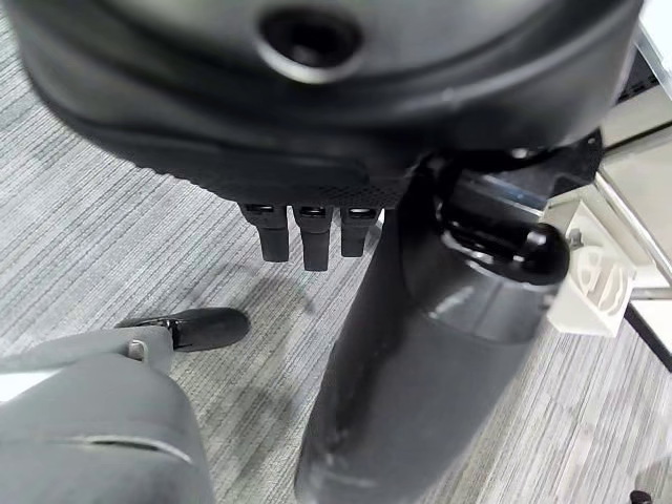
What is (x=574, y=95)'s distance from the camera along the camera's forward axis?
0.151ft

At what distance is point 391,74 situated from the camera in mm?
45

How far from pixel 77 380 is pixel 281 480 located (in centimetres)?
54.2

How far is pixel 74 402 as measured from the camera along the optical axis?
150 mm

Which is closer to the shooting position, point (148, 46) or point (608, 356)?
point (148, 46)

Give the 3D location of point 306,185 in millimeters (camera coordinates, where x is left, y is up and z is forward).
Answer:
(10, 18, 71)

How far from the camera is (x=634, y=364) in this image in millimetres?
937

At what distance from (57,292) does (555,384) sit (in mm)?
1066

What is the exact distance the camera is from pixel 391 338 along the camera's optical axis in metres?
0.066

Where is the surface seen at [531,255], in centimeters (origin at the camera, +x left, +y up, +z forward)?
(-3.4, 0.2, 6.0)

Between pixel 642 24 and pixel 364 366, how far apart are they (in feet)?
1.062

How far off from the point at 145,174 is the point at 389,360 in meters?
0.647

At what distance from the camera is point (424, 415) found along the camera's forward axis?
0.230ft

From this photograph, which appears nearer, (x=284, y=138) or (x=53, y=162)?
(x=284, y=138)

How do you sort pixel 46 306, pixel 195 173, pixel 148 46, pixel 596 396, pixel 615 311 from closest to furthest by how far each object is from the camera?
pixel 148 46 → pixel 195 173 → pixel 46 306 → pixel 615 311 → pixel 596 396

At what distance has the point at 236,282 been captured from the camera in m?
0.601

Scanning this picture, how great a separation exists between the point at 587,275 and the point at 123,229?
95.4 centimetres

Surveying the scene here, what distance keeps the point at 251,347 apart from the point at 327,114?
0.606 metres

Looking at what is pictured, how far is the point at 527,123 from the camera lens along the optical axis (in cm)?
5.0

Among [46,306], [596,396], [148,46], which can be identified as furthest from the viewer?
[596,396]

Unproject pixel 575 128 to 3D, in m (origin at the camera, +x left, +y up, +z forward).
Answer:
(-0.035, 0.022, 0.051)

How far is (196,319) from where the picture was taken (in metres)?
0.473

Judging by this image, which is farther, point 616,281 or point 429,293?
point 616,281
